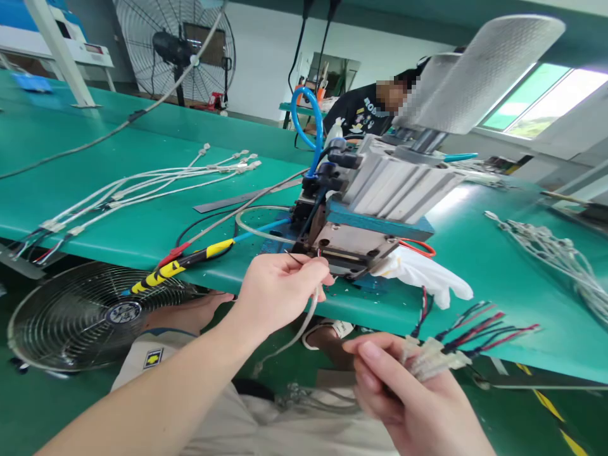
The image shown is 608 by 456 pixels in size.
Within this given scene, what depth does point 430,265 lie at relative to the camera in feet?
0.757

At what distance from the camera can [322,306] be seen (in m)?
0.241

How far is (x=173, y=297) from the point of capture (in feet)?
2.105

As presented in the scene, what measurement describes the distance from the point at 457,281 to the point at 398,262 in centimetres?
7.3

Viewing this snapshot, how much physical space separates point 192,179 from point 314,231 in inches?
14.67

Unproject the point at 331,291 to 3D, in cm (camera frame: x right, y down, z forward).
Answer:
(3.4, 10.9, 26.2)

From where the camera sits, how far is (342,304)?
250 mm

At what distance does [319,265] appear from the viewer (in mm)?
184

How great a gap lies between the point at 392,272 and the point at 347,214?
12.6 centimetres

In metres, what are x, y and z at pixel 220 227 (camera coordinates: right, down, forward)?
(-0.137, -0.002, 0.315)

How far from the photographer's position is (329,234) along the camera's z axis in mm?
192

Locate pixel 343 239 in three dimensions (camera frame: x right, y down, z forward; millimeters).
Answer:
(36, 14, 195)

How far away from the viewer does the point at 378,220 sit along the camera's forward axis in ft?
0.505

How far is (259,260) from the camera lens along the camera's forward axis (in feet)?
0.616

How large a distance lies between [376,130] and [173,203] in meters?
1.364

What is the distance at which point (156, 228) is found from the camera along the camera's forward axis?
276mm

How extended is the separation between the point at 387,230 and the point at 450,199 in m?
0.889
